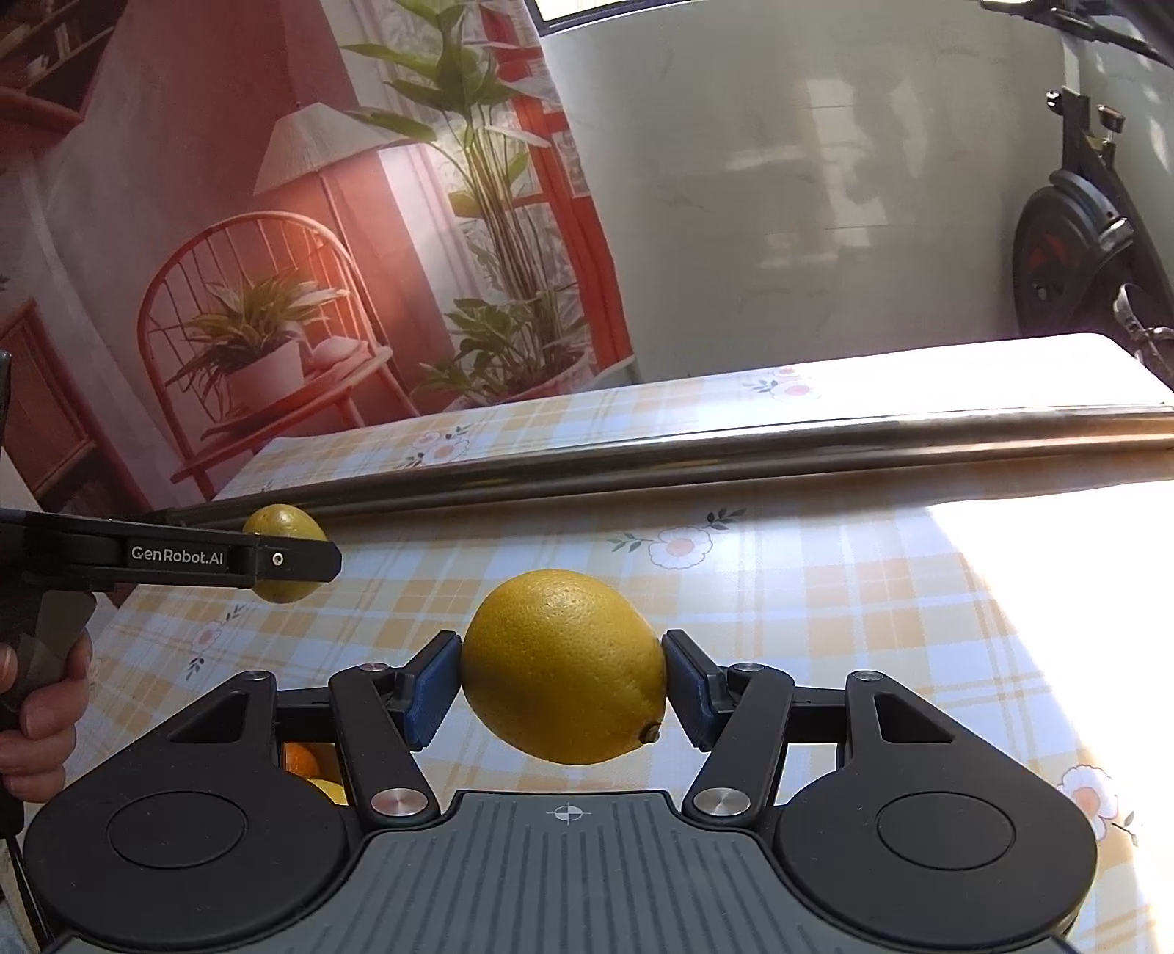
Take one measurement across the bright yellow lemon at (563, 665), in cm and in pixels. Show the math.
Real size ≈ 4.7 cm
Edges: (563, 570), (563, 764)
Size in pixels = 764 − 570 = 194 px
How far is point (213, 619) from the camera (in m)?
0.339
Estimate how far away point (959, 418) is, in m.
0.228
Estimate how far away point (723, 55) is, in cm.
84.7
